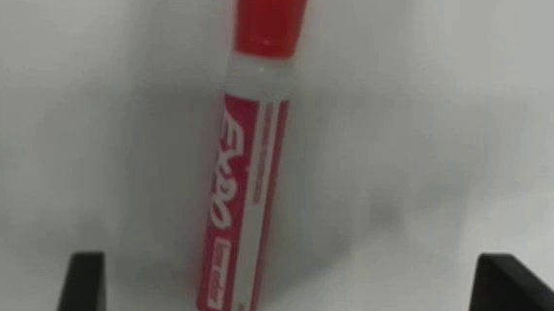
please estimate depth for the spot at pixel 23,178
7.1in

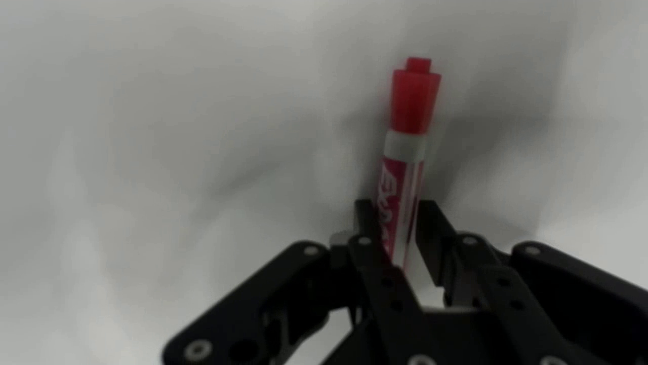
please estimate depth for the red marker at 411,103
5.2in

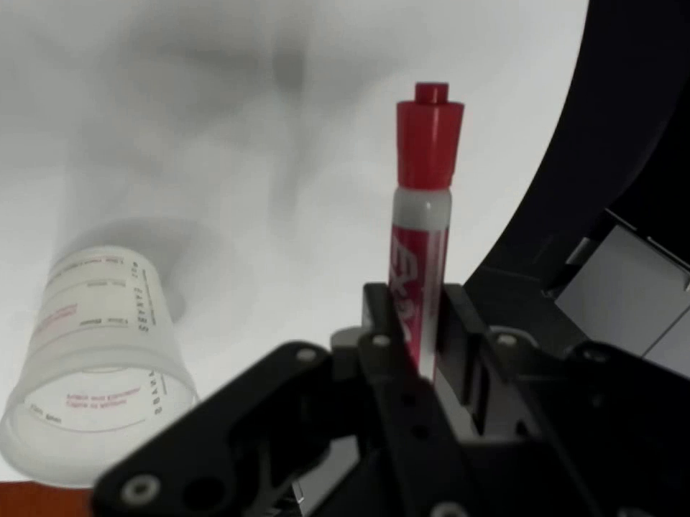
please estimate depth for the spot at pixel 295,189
13.2in

